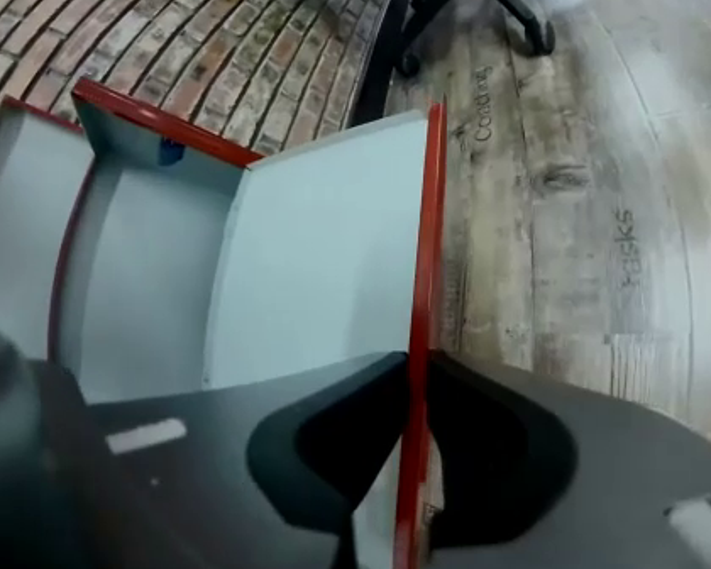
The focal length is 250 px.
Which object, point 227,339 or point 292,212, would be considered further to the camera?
point 227,339

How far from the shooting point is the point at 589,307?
23.5 centimetres

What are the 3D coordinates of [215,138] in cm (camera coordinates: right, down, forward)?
(-15.7, -14.5, 23.8)

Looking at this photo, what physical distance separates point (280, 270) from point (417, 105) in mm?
586

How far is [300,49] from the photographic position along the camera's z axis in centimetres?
47.4

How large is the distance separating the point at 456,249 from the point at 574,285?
19.8 cm

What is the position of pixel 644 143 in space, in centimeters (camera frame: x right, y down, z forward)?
(37.8, -17.3, 16.5)

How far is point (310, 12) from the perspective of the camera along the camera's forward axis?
463 mm

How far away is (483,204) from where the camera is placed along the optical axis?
369 millimetres

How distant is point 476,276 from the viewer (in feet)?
1.21

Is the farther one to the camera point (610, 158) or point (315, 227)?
point (610, 158)

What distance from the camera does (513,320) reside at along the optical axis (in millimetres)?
315

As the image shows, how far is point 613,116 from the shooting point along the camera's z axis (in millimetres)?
194

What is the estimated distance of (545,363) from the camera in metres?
0.27

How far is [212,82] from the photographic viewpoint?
1.250 ft

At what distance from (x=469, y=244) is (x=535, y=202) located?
0.415ft

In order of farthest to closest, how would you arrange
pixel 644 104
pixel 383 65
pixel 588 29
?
pixel 383 65 → pixel 588 29 → pixel 644 104

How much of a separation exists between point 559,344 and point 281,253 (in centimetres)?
33.5

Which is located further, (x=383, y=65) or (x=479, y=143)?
(x=383, y=65)

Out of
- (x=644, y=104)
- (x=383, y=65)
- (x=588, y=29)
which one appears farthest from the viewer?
(x=383, y=65)

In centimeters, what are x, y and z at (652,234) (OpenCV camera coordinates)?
(34.9, -4.0, 17.2)

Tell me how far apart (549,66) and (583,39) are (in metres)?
0.10

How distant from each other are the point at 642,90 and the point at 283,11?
2.588 feet
